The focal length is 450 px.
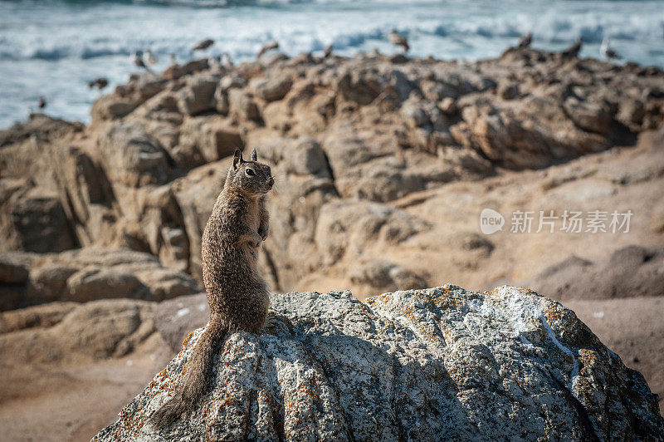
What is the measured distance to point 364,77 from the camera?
48.2ft

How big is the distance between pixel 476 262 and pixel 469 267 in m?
0.24

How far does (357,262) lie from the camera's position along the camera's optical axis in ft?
34.4

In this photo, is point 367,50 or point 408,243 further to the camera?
point 367,50

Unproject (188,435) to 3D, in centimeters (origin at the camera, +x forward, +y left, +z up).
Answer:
(268, 85, -127)

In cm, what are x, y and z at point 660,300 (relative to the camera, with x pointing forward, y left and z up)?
(632, -458, -111)

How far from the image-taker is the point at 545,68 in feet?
57.7

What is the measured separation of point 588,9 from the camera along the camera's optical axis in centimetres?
3919

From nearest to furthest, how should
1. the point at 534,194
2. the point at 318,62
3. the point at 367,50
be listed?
1. the point at 534,194
2. the point at 318,62
3. the point at 367,50

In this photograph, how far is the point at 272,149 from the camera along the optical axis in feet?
45.1

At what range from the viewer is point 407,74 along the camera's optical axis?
15336 millimetres

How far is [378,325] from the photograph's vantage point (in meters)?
3.44

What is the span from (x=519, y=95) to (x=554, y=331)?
13.1 meters

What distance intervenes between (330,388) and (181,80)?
1862 centimetres

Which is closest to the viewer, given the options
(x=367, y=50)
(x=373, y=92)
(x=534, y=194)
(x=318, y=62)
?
(x=534, y=194)

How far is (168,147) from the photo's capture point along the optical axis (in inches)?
637

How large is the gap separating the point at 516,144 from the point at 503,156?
506mm

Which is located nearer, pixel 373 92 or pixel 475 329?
pixel 475 329

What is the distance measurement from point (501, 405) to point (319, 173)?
10.5m

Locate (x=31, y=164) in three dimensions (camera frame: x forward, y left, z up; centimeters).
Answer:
(1702, 1128, 214)

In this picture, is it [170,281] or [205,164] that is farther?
[205,164]

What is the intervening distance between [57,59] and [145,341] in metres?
32.2

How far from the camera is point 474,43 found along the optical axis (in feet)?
116
